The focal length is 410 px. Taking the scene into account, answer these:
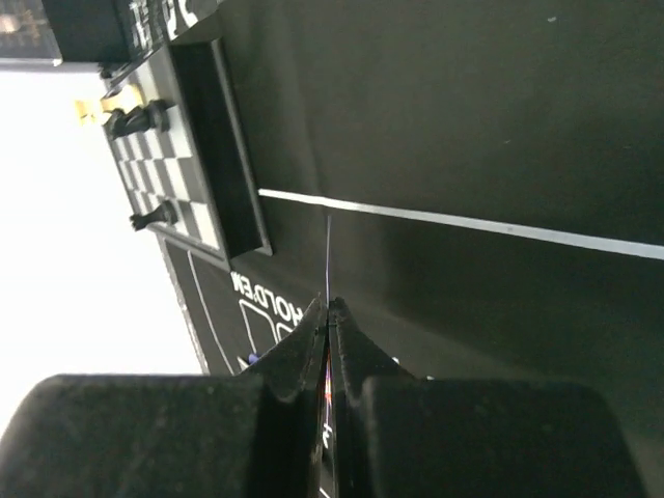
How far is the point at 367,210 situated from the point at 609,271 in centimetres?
11.2

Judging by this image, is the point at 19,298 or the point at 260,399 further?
the point at 19,298

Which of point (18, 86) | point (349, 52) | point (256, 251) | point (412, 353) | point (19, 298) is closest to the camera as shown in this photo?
point (349, 52)

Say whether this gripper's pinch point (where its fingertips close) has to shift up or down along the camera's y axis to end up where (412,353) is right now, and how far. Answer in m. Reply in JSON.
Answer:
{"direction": "down", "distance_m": 0.036}

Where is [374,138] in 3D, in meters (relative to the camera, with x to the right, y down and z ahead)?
(0.019, -0.053, 0.189)

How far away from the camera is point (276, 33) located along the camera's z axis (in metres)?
0.22

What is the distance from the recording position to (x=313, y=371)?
82 millimetres

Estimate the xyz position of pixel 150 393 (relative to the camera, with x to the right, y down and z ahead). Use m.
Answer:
(-0.015, 0.011, 0.033)

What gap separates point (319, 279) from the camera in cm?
28.0

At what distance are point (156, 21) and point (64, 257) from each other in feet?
1.51

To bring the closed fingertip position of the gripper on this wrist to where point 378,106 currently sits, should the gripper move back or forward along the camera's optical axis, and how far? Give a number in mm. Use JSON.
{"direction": "forward", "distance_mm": 31}

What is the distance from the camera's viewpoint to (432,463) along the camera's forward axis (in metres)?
0.03

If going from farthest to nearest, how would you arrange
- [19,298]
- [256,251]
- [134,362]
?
[134,362] > [19,298] > [256,251]

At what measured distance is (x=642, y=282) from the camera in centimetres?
12.1

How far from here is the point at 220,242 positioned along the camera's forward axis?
0.30 metres

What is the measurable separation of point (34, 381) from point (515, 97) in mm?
810

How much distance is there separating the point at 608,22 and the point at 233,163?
237mm

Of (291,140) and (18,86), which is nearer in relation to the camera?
(291,140)

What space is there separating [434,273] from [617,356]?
0.253ft

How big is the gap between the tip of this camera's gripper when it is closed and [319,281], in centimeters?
13.3

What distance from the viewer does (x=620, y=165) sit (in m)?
0.11

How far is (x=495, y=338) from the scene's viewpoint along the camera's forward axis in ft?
0.57

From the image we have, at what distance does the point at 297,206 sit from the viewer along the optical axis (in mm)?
269

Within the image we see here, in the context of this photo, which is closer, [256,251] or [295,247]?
[295,247]

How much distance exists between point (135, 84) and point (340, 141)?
0.22 metres

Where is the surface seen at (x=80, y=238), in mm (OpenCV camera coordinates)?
(-411, -25, 657)

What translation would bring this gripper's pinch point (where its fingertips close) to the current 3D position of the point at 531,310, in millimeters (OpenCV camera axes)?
(78, 2, 6)
